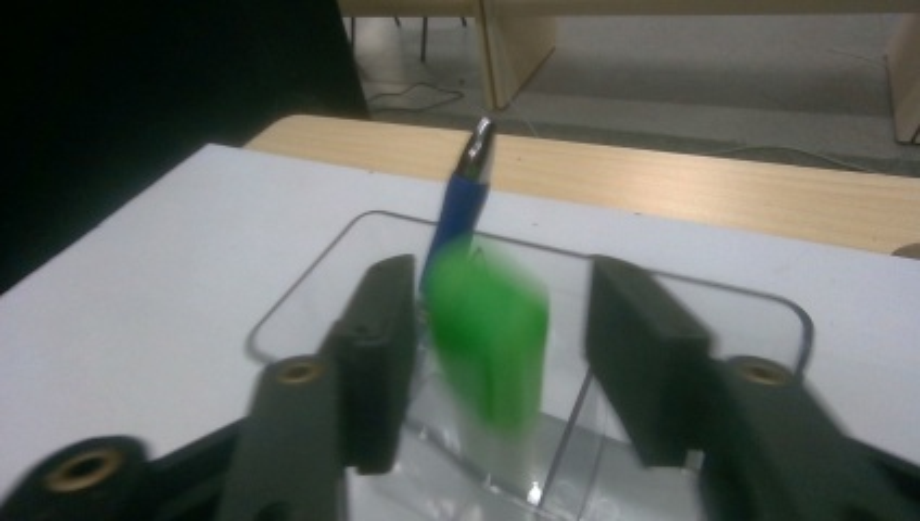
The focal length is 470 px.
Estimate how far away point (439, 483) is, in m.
0.19
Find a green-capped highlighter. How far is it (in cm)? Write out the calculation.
Position in the image: (487, 300)
Edge pixels: (431, 328), (545, 340)
Size in the image = √((545 − 431)² + (340 − 328)²) = 115 px
Physical size ≈ 2.4 cm
Depth = focal length × physical size / size in the image = 470 × 2.4 / 115 = 9.8 cm
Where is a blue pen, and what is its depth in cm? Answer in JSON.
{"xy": [467, 185], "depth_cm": 11.6}
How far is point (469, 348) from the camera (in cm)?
9.3
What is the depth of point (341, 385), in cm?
6.7
